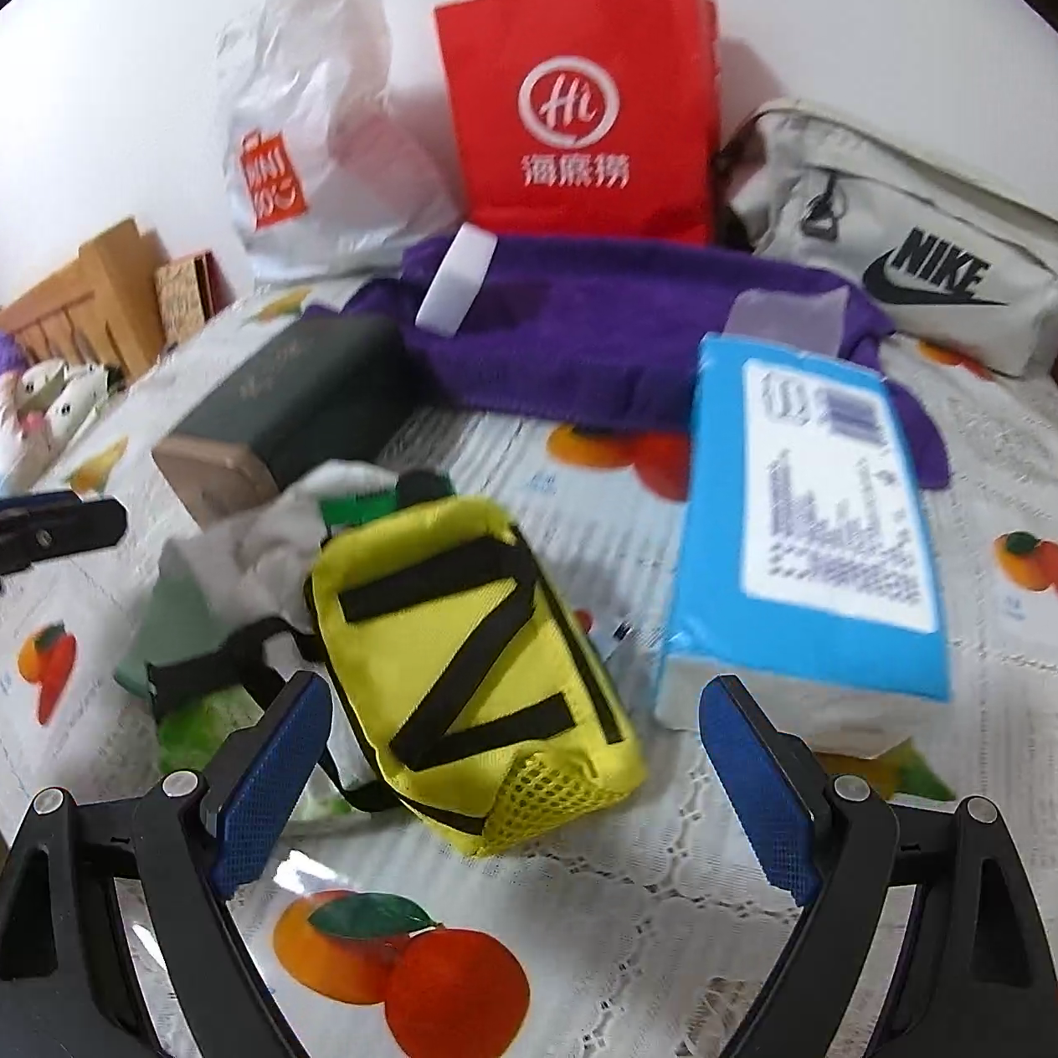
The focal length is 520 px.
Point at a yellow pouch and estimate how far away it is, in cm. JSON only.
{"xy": [470, 685], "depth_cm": 13.8}
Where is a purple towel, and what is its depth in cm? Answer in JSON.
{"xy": [577, 331], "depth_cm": 32.3}
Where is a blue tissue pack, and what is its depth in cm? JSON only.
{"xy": [805, 591], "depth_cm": 12.2}
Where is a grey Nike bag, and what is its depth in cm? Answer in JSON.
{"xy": [898, 213], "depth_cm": 25.7}
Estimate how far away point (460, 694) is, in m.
0.14
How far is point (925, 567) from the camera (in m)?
0.12
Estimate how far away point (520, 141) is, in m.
0.35
